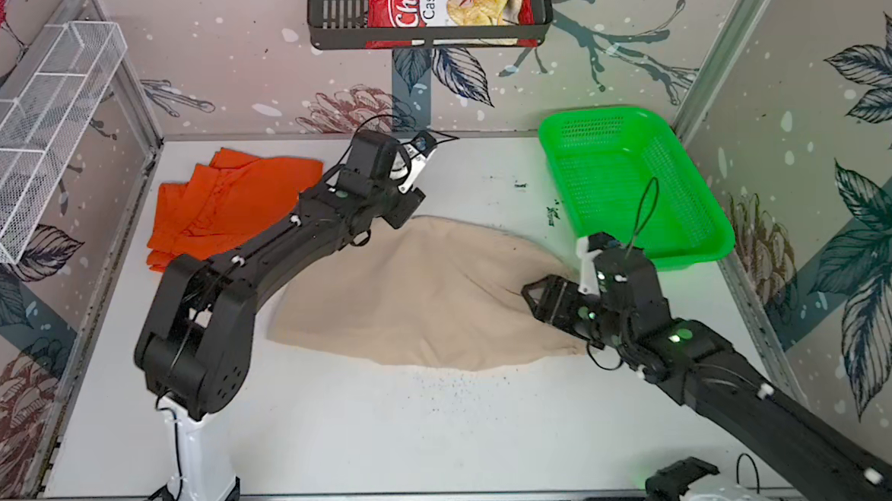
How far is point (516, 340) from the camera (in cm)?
88.7
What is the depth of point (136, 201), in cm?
118.1
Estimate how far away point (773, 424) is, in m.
0.495
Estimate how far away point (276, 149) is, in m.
1.197
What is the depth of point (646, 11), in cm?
105.3
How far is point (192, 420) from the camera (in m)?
0.523
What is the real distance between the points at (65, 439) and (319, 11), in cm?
79.0
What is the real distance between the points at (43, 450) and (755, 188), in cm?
131.2
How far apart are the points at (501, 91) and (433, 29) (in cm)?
34.6
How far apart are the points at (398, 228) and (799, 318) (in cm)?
69.2
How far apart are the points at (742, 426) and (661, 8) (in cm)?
78.8
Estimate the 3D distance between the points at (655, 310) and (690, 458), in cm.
22.1
